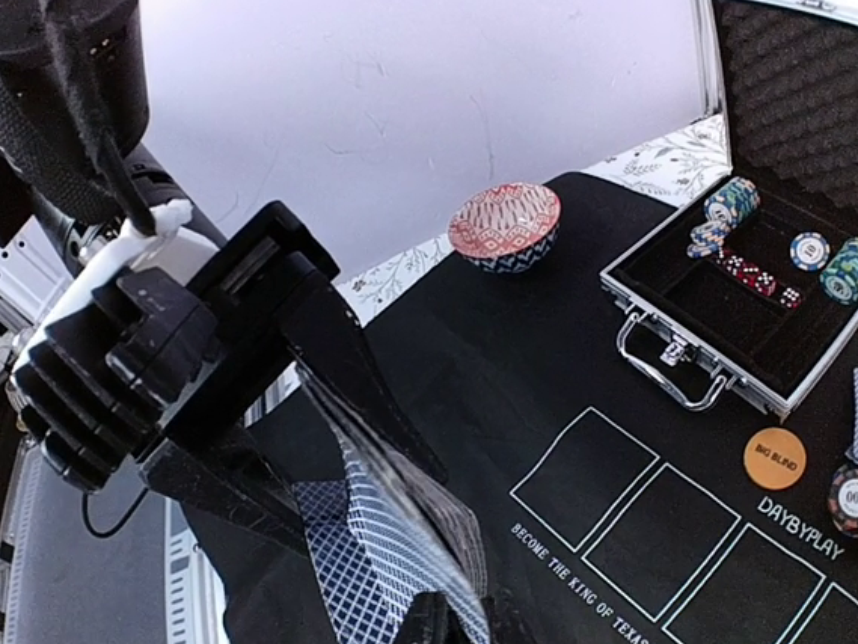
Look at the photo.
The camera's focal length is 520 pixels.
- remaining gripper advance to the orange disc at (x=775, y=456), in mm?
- 190 mm
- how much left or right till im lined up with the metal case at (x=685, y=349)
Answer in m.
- right by 0.18 m
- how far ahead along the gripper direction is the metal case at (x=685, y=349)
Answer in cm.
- 28 cm
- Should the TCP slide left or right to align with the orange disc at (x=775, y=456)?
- right
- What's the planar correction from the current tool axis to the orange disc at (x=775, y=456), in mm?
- right by 232 mm / down by 119 mm
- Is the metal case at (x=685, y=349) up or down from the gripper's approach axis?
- down
